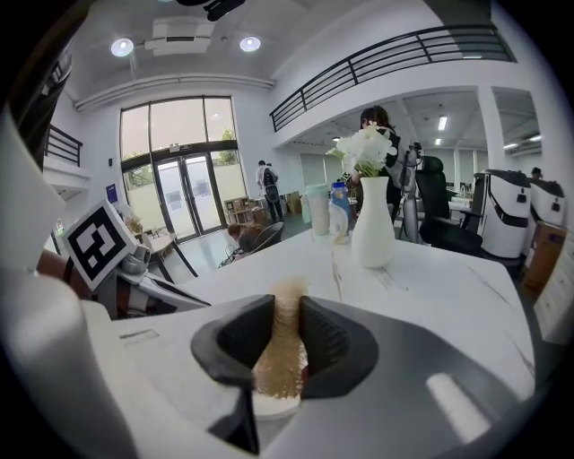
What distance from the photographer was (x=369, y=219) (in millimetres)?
258

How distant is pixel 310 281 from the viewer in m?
0.285

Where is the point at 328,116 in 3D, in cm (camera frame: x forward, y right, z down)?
(241.6, 89.1, -251.0)

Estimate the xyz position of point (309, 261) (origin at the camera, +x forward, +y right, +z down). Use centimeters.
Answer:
(36.0, 5.8, 8.8)

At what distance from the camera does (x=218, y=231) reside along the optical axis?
383.3cm

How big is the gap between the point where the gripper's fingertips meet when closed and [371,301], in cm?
19.4

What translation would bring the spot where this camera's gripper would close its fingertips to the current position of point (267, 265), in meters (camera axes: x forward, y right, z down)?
(0.265, -0.052, 0.051)

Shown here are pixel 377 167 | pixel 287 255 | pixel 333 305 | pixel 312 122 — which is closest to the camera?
pixel 333 305

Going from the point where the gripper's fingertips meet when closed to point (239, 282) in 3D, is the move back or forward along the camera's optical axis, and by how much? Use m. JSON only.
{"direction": "forward", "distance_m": 0.206}

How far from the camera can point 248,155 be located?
369.8cm

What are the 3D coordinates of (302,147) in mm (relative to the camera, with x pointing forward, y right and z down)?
(4574, 529, -3045)

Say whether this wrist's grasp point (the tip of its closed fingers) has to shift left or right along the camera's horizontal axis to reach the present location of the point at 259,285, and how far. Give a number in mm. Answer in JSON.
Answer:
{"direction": "left", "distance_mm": 60}

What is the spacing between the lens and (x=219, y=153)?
3.501 metres

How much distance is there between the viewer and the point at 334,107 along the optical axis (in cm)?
221.6

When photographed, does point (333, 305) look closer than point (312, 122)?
Yes

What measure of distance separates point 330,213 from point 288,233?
2.580m

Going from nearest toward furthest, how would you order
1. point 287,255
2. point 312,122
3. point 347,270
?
point 347,270, point 287,255, point 312,122

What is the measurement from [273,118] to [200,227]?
4.169 m

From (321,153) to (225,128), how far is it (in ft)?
12.127

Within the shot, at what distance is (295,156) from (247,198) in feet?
8.998

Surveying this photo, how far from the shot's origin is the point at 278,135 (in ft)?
12.305

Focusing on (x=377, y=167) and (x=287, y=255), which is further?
(x=287, y=255)

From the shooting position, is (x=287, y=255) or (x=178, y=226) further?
(x=178, y=226)

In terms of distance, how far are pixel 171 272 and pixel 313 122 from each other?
4.436m

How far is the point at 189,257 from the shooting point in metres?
2.376

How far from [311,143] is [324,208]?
17.380ft

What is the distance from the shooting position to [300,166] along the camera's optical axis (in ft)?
15.339
